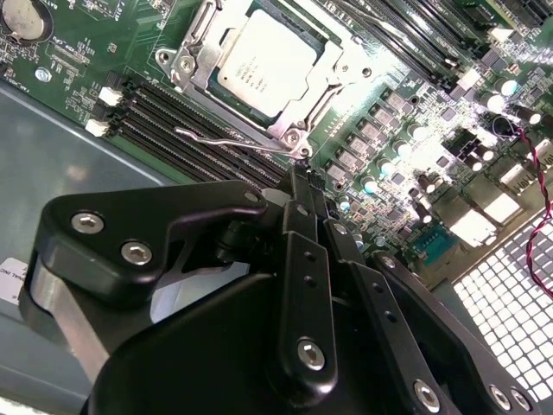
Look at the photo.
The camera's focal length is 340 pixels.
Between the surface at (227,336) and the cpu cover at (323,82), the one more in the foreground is the surface at (227,336).
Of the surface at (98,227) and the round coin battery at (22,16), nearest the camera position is the surface at (98,227).
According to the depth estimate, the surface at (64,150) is 0.200 metres from the camera.
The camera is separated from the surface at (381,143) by 0.204 metres.
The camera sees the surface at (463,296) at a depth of 0.198 metres.
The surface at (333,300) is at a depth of 0.093 metres.
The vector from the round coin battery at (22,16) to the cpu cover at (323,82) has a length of 0.156 metres.
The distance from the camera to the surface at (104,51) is 0.182 metres.
